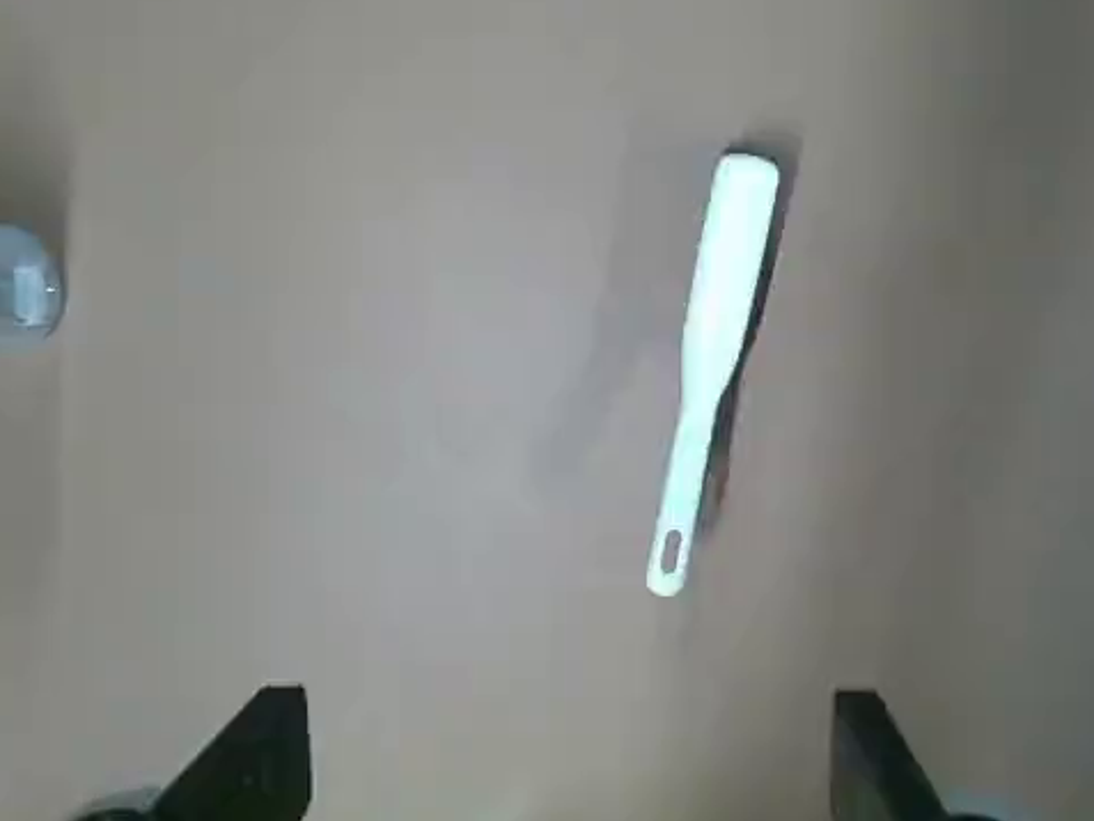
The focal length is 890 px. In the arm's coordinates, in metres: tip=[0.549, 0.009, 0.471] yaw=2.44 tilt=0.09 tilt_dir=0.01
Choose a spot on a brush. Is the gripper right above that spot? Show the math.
Brush: pixel (712, 368)
Where the gripper would land: (669, 364)
Error right in the picture: about 0.028 m
Error up in the picture: about 0.004 m
Picture right, in the arm's axes = (cos(yaw), sin(yaw)) = (cos(2.44), sin(2.44)) = (-0.764, 0.645)
Picture up, in the arm's axes = (-sin(yaw), cos(yaw)) = (-0.645, -0.764)
Move = error right * picture right + error up * picture up = 0.028 * (-0.764, 0.645) + 0.004 * (-0.645, -0.764) = (-0.024, 0.015) m
Target = tip + move = (0.549, 0.009) + (-0.024, 0.015) = (0.525, 0.024) m
Length of the move = sqrt((-0.024)^2 + 0.015^2) = 0.028 m
Lined up (within 0.02 m)? 0.028 >= 0.02, so no
